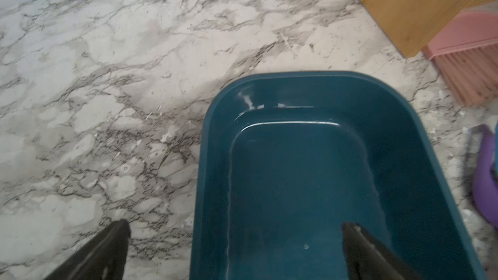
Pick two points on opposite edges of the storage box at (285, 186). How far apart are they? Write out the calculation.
Real size: about 17.6 cm
Endpoints: (196, 186), (448, 186)
Size in pixels = 448 - 196 = 252 px
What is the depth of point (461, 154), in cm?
21.6
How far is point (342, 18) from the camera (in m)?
0.308
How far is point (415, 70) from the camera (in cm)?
26.3
